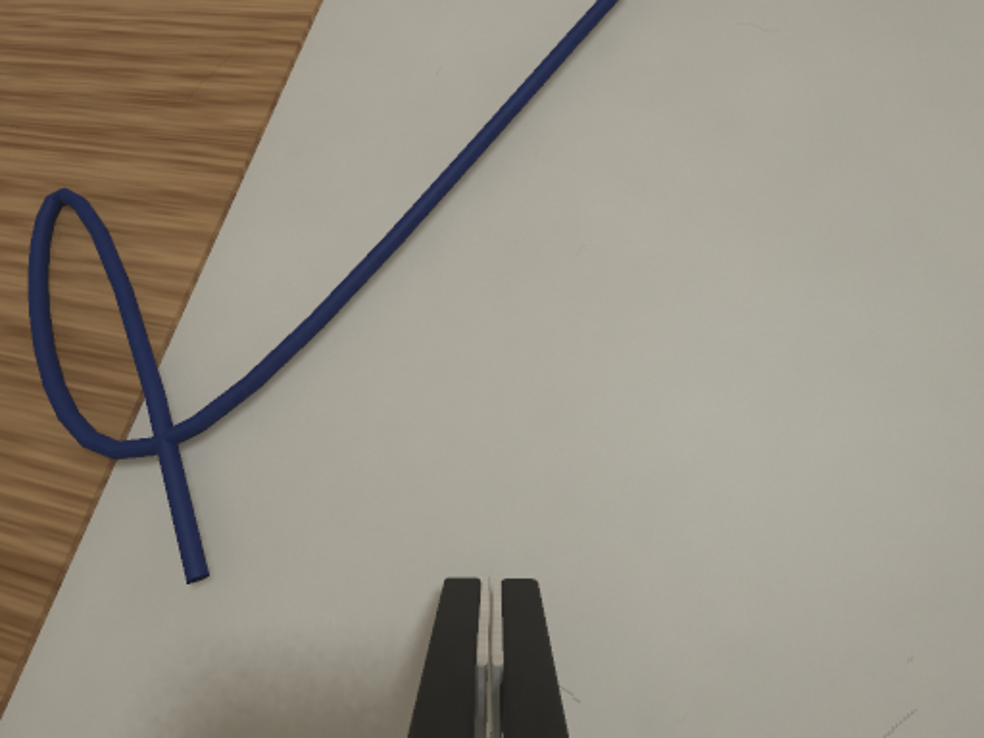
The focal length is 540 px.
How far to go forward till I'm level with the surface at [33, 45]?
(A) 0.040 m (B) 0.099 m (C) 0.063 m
B

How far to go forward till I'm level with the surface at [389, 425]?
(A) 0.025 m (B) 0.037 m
A

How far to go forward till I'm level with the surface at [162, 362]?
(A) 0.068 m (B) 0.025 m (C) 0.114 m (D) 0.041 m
D

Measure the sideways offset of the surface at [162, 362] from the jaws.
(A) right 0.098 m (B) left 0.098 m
B

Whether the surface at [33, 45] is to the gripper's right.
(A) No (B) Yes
A

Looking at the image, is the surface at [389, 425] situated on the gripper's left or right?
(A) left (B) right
A

